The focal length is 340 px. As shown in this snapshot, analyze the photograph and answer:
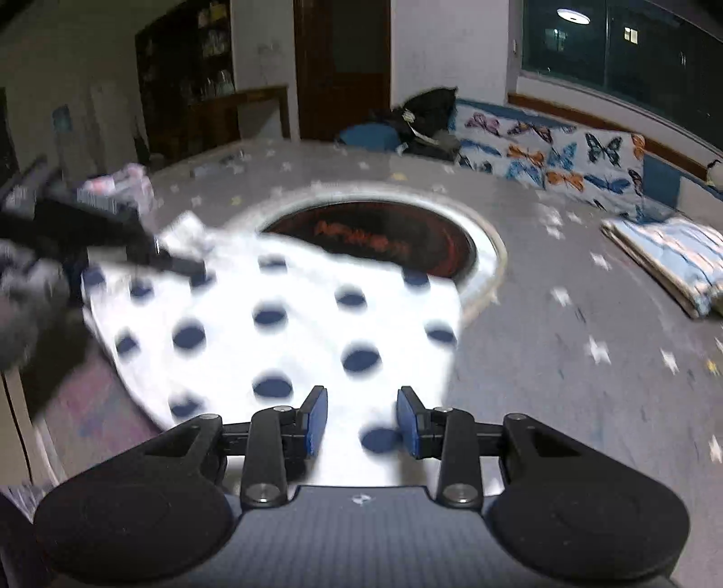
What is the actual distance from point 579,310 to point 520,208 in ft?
0.76

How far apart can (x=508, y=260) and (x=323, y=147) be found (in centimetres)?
54.9

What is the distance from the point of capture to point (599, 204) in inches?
55.69

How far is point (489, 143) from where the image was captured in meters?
1.66

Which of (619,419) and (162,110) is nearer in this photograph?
(619,419)

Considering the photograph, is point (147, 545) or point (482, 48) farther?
point (482, 48)

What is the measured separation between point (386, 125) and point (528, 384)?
1739 mm

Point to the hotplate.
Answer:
(406, 235)

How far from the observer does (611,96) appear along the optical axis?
155.4cm

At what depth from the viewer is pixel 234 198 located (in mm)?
471

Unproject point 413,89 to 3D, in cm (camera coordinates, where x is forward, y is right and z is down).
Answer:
(200.9, 36.8, -160.5)

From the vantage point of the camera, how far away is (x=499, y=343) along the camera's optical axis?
238mm

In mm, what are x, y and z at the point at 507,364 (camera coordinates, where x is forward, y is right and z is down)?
(222, 104, 37)

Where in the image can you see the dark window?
(609, 45)

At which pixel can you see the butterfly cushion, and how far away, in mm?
(564,153), 1470 mm

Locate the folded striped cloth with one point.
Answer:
(668, 262)

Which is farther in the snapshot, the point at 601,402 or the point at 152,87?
the point at 152,87

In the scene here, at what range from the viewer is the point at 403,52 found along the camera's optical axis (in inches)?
72.86

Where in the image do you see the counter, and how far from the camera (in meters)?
(564, 343), 0.236 meters

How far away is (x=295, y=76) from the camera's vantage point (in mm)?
2409

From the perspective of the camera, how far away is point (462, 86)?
1817 mm

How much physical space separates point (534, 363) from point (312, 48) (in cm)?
309.4
